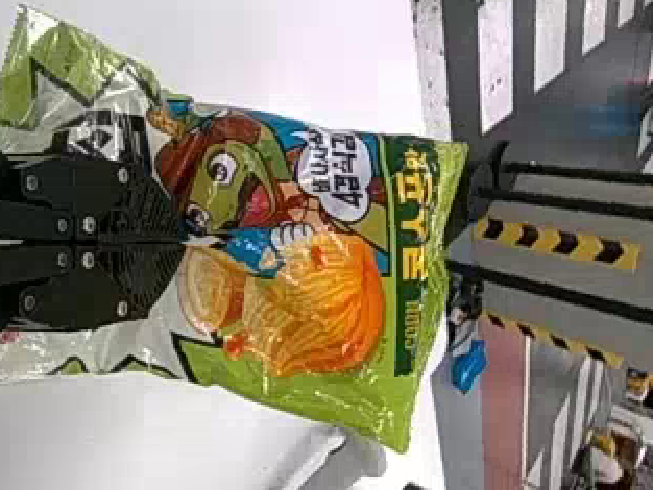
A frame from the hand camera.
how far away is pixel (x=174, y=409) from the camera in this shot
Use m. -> approx. 0.406 m
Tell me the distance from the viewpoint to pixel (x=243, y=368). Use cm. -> approx. 24.1 cm
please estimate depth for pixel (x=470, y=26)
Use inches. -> approx. 85.7 in
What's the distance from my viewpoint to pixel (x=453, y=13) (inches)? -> approx. 80.9 in
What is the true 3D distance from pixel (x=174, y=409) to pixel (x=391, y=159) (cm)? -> approx. 31.3 cm
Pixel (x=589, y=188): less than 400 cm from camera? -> yes
